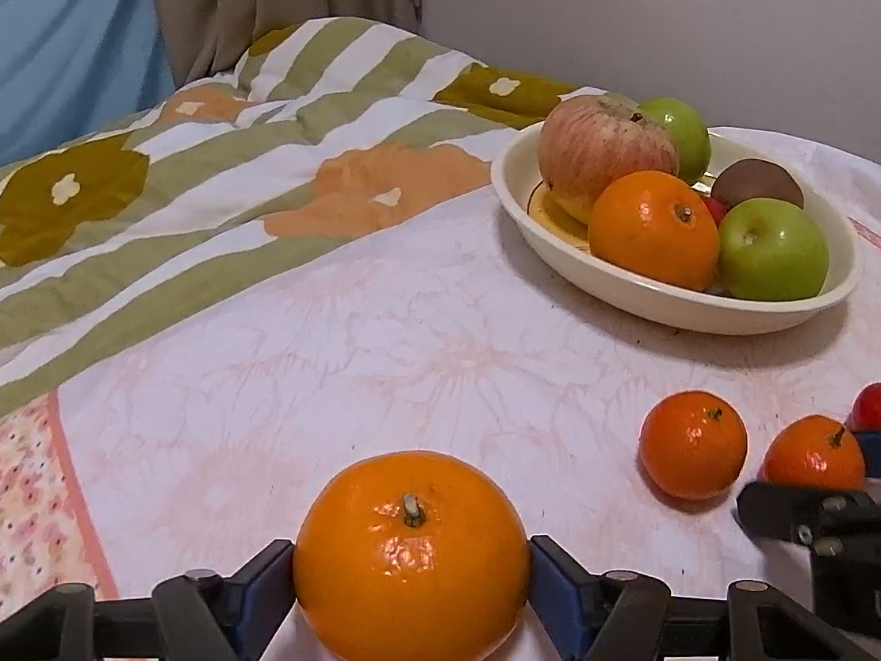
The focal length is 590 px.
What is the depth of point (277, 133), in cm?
72.7
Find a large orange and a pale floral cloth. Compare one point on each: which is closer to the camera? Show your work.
Large orange: pixel (411, 565), depth ≈ 12.4 cm
Pale floral cloth: pixel (407, 359), depth ≈ 23.6 cm
Depths: 12.4 < 23.6
Closer to the camera: large orange
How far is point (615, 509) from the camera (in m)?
0.186
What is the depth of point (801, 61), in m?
0.658
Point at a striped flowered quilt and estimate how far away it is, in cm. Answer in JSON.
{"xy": [106, 224], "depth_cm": 65.8}
